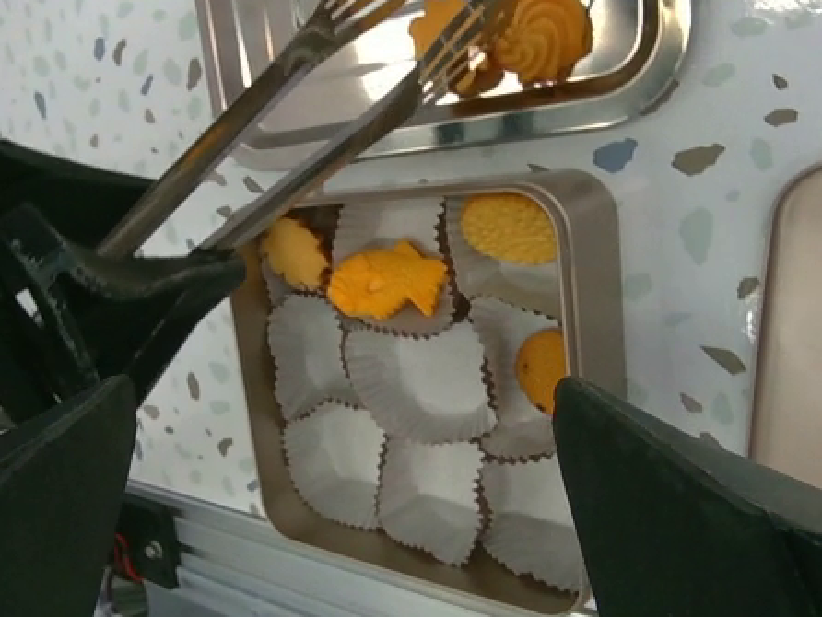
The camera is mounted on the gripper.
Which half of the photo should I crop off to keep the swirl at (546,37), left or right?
Left
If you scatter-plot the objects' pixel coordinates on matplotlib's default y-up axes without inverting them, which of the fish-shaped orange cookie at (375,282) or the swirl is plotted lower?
The swirl
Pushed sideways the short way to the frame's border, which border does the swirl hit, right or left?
Right
